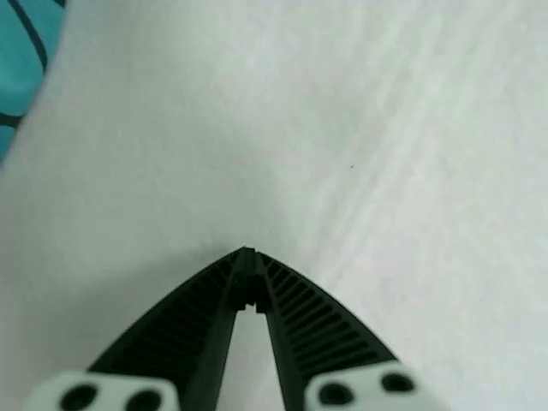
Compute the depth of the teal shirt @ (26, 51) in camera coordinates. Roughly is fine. 12 centimetres
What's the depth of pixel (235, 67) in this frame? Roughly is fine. 13 centimetres
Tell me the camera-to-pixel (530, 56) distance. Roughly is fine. 12 centimetres
